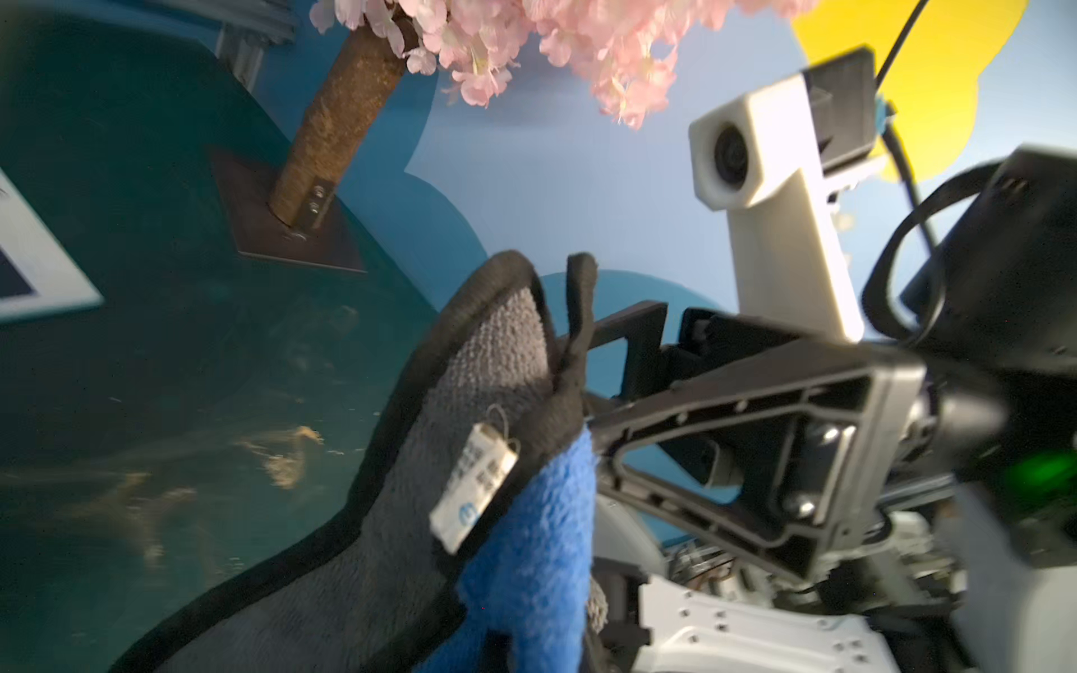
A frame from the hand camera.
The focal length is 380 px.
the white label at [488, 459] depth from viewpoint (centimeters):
7.3
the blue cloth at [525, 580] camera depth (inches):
2.7
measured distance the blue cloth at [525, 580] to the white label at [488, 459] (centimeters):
2.1
